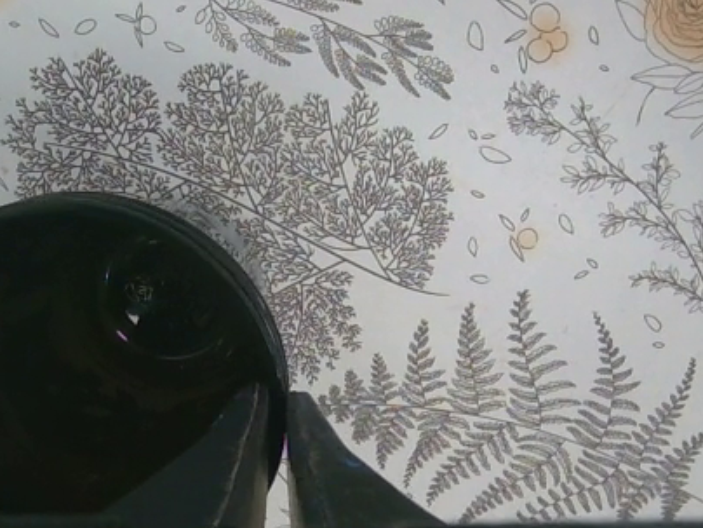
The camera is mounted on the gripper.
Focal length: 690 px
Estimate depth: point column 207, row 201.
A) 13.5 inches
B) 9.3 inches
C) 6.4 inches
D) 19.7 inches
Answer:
B
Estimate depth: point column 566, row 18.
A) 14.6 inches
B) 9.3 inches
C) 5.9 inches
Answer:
B
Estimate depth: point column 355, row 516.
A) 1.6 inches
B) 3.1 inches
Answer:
B
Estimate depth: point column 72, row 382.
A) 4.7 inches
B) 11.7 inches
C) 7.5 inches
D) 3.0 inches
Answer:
C
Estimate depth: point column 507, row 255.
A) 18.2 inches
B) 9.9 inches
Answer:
B
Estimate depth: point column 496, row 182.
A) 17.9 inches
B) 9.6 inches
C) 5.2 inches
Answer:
B
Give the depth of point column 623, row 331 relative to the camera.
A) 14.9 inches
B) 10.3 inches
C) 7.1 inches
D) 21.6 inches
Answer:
B
